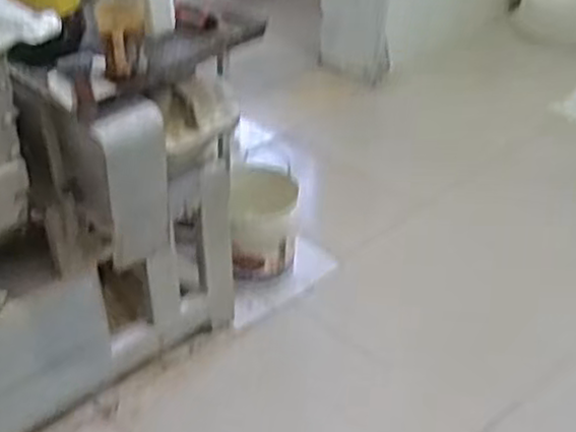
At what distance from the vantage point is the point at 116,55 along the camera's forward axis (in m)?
1.25

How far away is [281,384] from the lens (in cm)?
185.4

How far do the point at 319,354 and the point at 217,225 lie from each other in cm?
43.6

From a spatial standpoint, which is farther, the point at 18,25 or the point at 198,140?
the point at 198,140

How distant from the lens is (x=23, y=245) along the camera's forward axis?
1.40 metres

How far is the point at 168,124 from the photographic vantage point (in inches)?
57.97

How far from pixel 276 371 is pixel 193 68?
0.81 m

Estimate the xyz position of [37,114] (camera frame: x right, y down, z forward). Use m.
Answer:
(-0.449, -0.184, 1.265)

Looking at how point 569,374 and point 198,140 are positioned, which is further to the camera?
point 569,374

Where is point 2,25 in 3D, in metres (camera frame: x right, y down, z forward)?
(-0.446, -0.299, 1.097)

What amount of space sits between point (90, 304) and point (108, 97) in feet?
1.77

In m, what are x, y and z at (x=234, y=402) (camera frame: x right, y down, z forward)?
(-0.140, 0.454, 1.805)

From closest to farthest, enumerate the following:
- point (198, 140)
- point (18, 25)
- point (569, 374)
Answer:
point (18, 25)
point (198, 140)
point (569, 374)

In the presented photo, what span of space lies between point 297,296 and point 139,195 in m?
0.83

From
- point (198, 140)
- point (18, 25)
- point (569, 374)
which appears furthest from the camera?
point (569, 374)

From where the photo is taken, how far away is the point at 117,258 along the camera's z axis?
1.40 metres

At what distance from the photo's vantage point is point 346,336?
1969 mm

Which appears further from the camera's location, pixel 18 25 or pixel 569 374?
pixel 569 374

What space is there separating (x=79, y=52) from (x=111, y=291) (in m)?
0.70

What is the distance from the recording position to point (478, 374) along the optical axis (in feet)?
6.04

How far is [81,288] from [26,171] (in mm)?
344

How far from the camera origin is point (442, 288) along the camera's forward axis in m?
2.08

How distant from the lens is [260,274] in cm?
205.9
